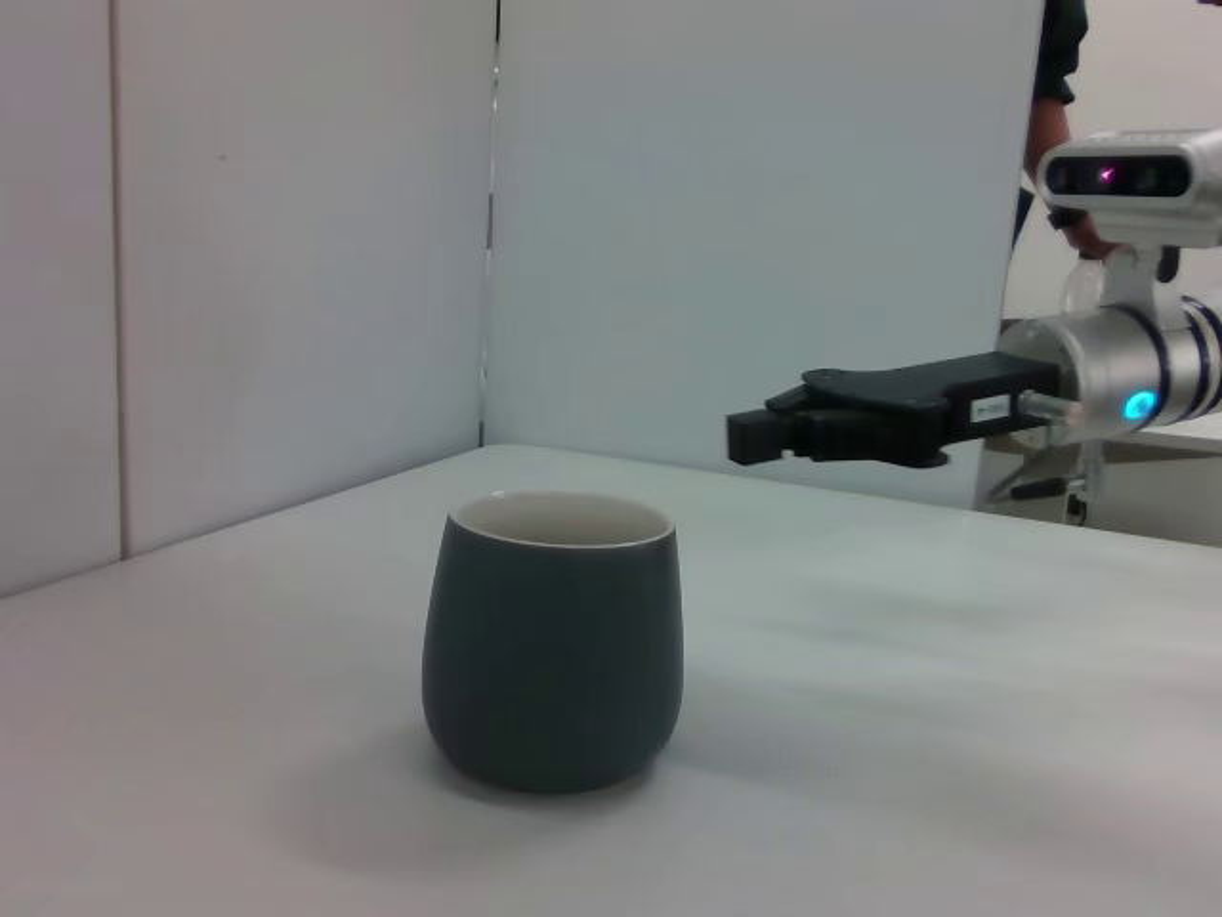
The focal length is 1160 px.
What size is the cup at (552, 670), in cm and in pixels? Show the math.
Physical span ≈ 11.1 cm
Endpoints: (552, 493), (552, 791)
Span in pixels = 791 - 493 = 298 px
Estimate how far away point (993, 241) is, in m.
0.807
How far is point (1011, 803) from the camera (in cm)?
40.4
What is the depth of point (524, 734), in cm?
38.4
